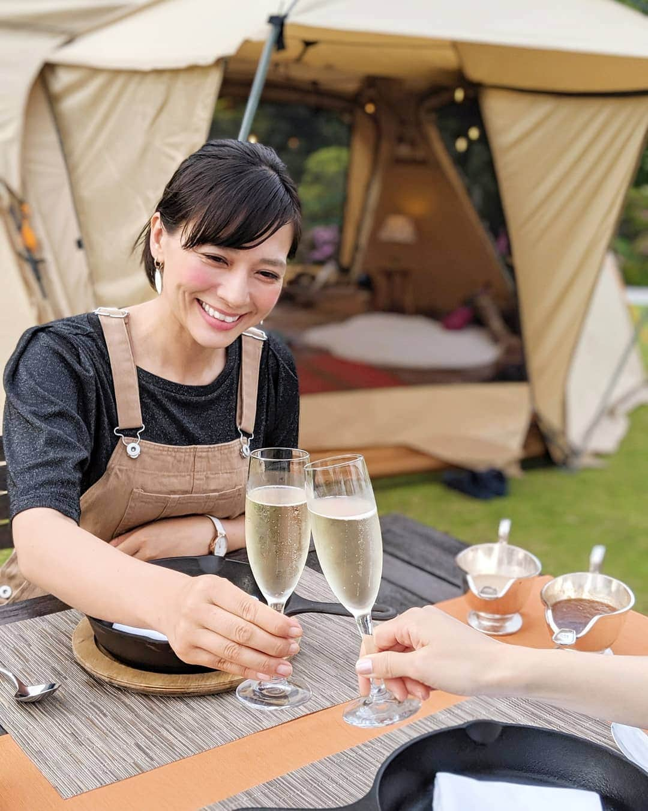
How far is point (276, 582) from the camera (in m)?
1.071
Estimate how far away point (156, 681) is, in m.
1.110
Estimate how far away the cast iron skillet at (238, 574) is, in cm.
112.8
